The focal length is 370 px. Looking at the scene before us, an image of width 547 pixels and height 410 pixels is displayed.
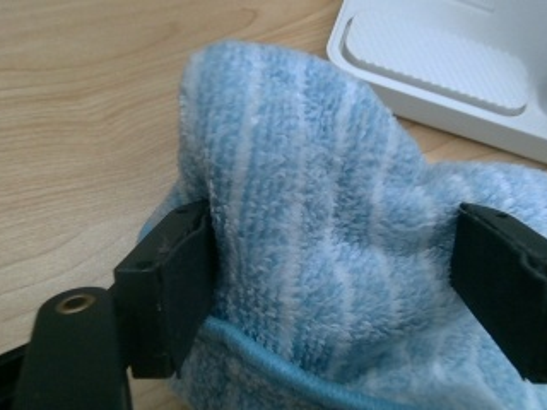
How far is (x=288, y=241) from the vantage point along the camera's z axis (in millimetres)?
89

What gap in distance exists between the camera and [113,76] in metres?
0.174

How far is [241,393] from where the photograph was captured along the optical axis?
0.090 meters

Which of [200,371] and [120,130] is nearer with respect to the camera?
[200,371]

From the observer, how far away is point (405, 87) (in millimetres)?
160

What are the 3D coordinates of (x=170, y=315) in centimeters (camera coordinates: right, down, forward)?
(-1.9, 2.0, 6.9)

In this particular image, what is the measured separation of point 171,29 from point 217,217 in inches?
5.47

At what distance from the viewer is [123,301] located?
0.067m

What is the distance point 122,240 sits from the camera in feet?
0.465

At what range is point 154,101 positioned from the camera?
170 millimetres

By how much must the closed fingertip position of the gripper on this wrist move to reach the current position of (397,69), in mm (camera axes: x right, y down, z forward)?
(37, -67, 47)

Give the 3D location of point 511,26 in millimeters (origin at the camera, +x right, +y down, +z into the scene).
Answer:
(125, -94, 185)

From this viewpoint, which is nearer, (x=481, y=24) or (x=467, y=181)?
(x=467, y=181)

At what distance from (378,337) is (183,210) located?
57 mm

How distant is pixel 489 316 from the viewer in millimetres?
78

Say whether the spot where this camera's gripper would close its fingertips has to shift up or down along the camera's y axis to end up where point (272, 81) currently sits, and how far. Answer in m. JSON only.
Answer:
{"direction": "up", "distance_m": 0.038}

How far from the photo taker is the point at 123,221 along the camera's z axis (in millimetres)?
145

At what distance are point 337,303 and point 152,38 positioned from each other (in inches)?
6.37

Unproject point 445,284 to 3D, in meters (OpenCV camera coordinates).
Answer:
(0.045, 0.021, 0.095)

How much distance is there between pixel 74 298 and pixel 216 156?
0.041m

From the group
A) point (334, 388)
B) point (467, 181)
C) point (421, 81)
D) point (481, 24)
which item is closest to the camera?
point (334, 388)

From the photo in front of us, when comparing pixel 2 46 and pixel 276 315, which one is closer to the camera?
pixel 276 315

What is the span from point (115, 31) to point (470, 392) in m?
0.206

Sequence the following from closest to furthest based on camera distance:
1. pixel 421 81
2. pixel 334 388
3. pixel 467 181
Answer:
pixel 334 388 < pixel 467 181 < pixel 421 81

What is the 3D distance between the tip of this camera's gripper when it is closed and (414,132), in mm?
89

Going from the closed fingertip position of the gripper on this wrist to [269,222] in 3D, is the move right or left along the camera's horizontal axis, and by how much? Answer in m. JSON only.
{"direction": "left", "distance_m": 0.019}
